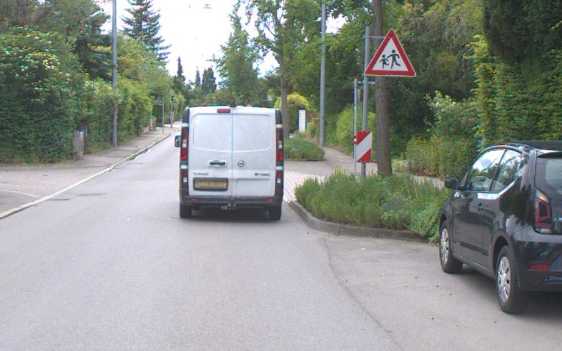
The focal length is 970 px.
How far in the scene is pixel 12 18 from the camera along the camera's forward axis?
36735 mm

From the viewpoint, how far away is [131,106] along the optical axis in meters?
61.0

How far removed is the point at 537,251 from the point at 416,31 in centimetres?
3291

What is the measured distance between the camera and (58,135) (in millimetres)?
36182

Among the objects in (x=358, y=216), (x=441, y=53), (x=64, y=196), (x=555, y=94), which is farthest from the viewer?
(x=441, y=53)

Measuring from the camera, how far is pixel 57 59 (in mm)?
34357

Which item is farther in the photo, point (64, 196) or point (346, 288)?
point (64, 196)

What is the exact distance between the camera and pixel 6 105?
33595 millimetres

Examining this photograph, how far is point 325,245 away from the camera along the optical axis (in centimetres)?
1337

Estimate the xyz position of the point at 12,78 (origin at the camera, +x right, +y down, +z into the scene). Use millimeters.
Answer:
(-9460, -3254, 33796)

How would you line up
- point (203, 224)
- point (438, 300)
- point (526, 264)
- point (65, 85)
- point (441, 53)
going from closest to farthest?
point (526, 264)
point (438, 300)
point (203, 224)
point (65, 85)
point (441, 53)

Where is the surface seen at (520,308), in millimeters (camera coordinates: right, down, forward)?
(2095, 1107, 8639)

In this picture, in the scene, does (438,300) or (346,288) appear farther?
(346,288)

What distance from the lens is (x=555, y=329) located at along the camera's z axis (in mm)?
7942

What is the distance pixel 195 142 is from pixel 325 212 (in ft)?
8.04

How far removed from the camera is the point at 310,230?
15528 millimetres

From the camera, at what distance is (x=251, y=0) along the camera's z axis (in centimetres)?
4238

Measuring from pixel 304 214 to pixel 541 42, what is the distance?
5.32 meters

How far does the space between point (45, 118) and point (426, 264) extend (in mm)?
25856

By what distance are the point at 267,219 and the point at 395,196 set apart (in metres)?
2.80

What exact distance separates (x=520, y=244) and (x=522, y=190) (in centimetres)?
47

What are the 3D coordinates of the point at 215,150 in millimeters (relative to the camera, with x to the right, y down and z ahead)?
(-1100, -405, 16301)
